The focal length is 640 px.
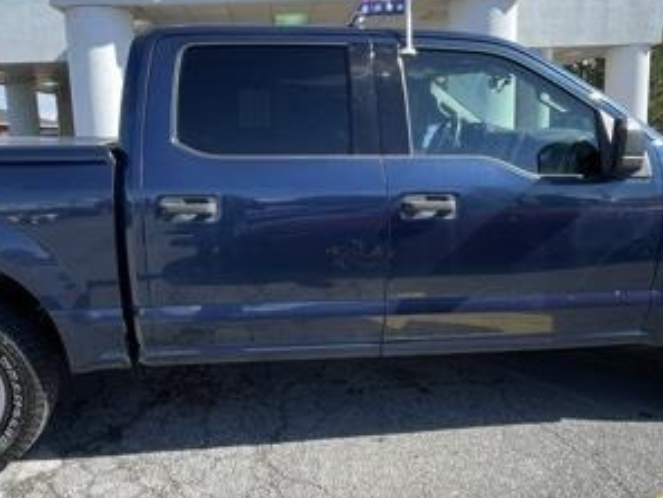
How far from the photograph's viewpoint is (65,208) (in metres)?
2.79

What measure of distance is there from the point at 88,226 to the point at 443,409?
214cm

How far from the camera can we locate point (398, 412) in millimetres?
3611

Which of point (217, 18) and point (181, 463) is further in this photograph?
point (217, 18)

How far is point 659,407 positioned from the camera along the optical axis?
147 inches

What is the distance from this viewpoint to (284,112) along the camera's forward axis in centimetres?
307

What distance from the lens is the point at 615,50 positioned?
16.5 metres

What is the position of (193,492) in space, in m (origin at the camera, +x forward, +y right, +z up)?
(2.89, -0.63, -1.08)

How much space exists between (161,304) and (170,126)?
2.76ft

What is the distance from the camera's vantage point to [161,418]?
354 centimetres

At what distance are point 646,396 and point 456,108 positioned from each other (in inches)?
80.0

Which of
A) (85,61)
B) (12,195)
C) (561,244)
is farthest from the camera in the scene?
(85,61)

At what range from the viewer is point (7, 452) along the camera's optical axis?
2976mm

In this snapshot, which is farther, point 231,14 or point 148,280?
point 231,14

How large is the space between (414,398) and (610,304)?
1172 mm

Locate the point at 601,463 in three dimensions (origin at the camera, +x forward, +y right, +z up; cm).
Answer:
(317, 127, -100)

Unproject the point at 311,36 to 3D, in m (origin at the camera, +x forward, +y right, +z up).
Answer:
(3.09, -0.10, 1.05)

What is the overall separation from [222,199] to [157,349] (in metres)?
0.80

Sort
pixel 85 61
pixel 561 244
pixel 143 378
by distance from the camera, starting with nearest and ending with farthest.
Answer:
1. pixel 561 244
2. pixel 143 378
3. pixel 85 61

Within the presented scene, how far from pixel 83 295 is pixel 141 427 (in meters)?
0.93

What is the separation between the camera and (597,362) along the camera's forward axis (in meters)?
4.32

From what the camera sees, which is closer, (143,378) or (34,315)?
(34,315)

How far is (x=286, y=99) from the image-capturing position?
3.08 metres
